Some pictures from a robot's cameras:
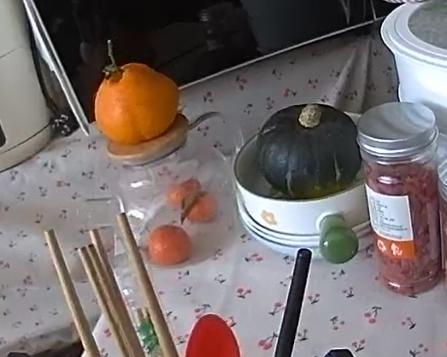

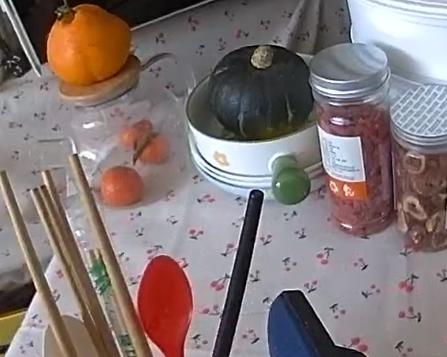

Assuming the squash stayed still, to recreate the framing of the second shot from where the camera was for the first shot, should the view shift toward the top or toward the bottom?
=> toward the bottom
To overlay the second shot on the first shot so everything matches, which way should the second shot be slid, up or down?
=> down
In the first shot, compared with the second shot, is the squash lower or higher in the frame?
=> lower
